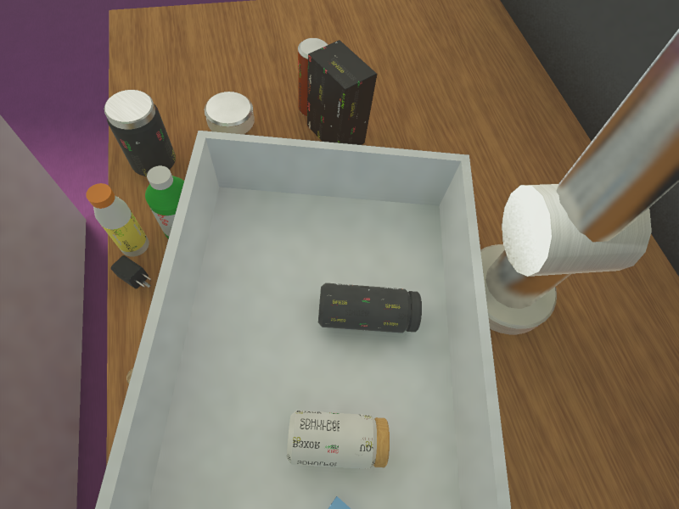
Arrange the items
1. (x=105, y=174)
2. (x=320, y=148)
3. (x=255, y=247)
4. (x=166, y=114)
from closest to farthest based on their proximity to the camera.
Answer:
1. (x=320, y=148)
2. (x=255, y=247)
3. (x=166, y=114)
4. (x=105, y=174)

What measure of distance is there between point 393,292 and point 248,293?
214mm

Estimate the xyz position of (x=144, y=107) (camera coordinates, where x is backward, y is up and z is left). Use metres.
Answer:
(-0.634, 0.216, 0.285)

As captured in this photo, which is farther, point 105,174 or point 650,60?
point 105,174

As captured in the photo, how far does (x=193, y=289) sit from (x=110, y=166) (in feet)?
0.942

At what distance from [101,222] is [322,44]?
1.452ft

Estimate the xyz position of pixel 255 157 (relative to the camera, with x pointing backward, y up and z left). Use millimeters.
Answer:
(-655, 147, 126)

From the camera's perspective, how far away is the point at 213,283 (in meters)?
0.644

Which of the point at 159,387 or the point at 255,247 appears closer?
the point at 159,387

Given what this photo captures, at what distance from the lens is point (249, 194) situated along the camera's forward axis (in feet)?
2.373

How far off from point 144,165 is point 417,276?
0.470 metres

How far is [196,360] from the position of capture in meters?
0.590

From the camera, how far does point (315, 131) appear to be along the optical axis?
0.794 meters

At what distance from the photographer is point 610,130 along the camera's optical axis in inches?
15.15

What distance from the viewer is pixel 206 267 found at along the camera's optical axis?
25.81 inches

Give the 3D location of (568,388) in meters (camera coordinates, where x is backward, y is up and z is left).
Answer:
(-0.614, -0.191, -0.324)

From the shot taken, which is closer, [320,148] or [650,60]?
[320,148]

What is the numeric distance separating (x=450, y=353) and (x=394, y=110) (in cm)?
48.1

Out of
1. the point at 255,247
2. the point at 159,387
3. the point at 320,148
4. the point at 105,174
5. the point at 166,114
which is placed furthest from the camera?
the point at 105,174

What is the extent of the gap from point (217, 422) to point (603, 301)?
1.983 ft

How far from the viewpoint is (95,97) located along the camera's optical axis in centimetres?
179.0

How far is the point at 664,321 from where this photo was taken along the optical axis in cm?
67.4

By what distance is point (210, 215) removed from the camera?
2.235 ft
